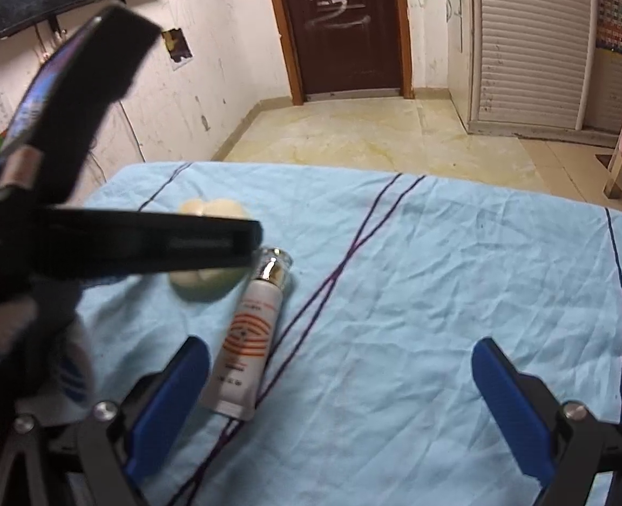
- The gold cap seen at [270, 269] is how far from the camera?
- 6.9in
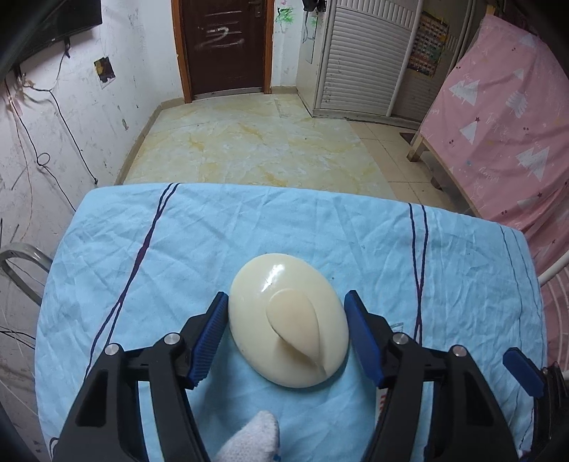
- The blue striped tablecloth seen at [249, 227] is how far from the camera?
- 5.9in
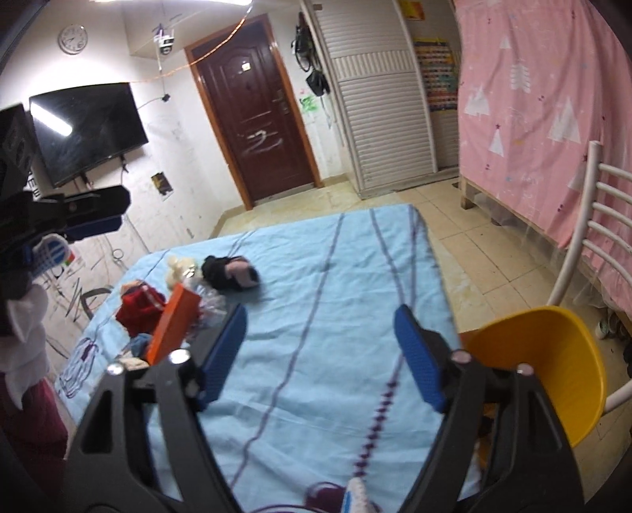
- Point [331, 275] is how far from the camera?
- 9.8in
